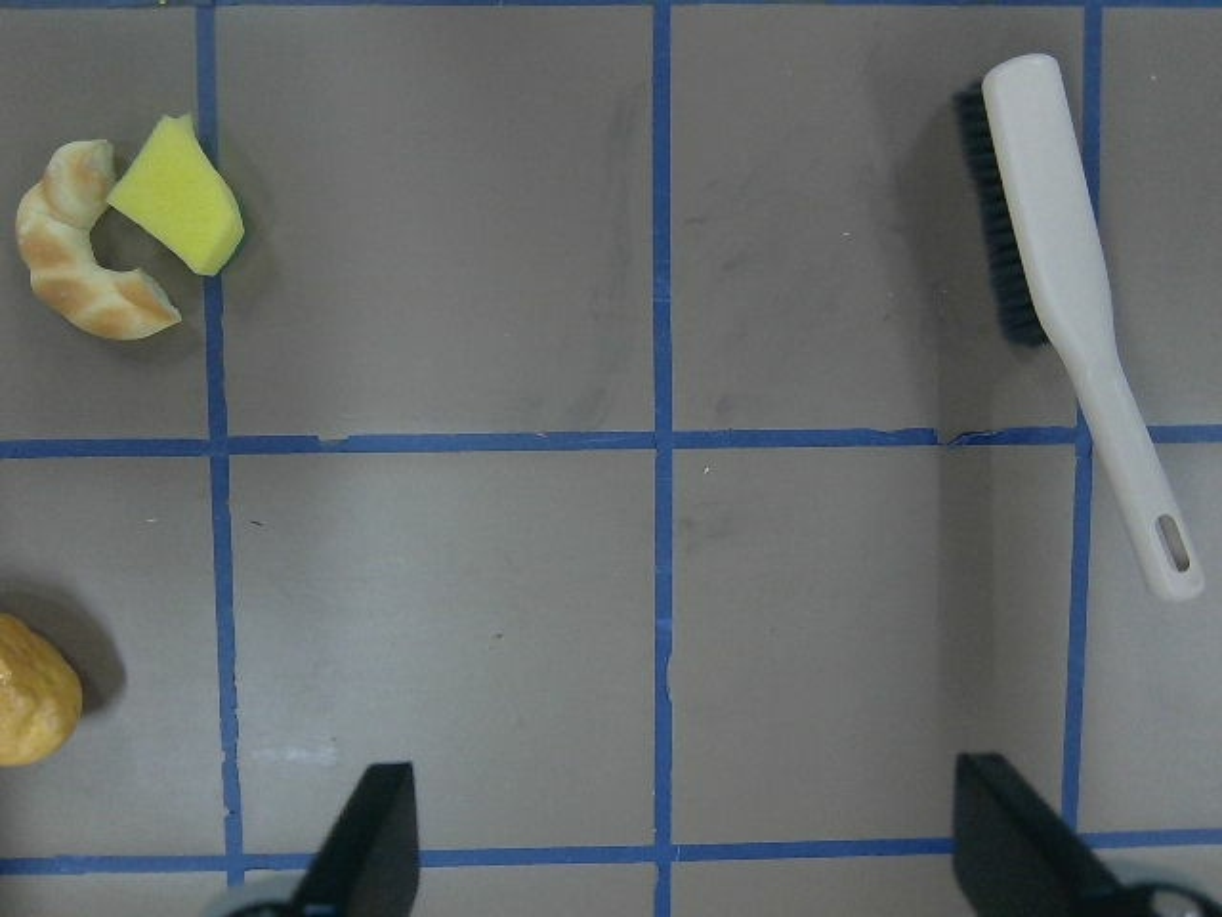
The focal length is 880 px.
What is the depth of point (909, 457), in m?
0.50
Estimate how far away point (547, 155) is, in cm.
47.8
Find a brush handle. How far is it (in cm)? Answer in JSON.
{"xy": [1156, 526], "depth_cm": 42.1}
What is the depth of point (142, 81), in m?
0.47
